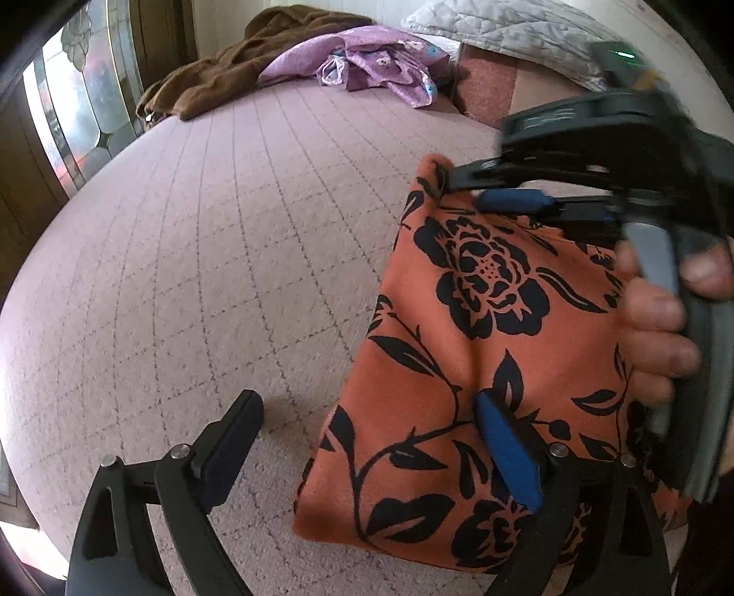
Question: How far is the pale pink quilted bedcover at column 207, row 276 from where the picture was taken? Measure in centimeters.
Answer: 15.3 cm

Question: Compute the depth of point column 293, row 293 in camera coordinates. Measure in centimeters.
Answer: 15.1 cm

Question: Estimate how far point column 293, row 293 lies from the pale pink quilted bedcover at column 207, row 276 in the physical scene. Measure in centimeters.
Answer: 6.0 cm

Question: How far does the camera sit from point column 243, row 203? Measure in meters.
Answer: 0.190 m

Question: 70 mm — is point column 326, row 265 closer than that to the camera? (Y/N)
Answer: N

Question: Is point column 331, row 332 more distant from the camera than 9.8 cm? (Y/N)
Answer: Y

